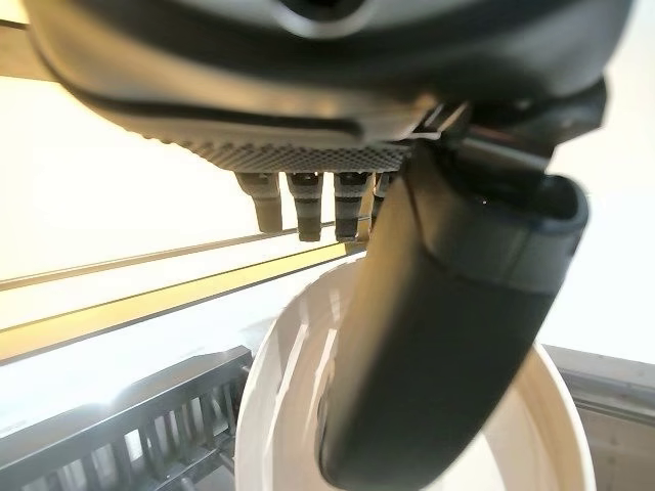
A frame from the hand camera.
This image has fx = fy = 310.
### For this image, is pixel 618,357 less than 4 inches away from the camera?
no

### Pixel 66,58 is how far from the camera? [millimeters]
It's 43 millimeters away.

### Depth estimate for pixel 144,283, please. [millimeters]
Looks like 456 millimeters.

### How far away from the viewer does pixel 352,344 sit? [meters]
Close to 0.071 meters.

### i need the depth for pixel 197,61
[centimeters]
The depth is 4.2 centimeters.

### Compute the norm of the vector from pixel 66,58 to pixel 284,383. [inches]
Just about 9.3 inches.

